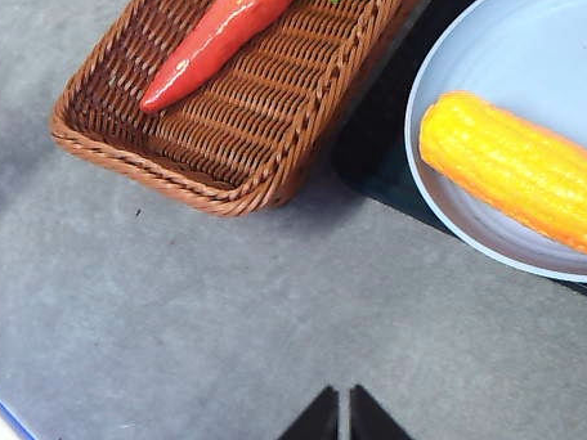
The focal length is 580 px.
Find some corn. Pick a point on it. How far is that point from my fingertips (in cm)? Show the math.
Where the fingertips would meet: at (345, 402), depth: about 12.3 cm
Corn: at (558, 188), depth: about 25.4 cm
Forward = object depth - fingertip depth = 25.4 - 12.3 = 13.1 cm
Right of the fingertips: about 9.4 cm
Down from the fingertips: about -6.2 cm
Distance = sqrt(forward^2 + right^2 + down^2) = sqrt(13.1^2 + 9.4^2 + (-6.2)^2) = 17.3 cm
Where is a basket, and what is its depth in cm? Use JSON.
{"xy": [229, 149], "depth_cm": 37.5}
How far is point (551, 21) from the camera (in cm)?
33.1
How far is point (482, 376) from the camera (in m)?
0.278
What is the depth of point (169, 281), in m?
0.368
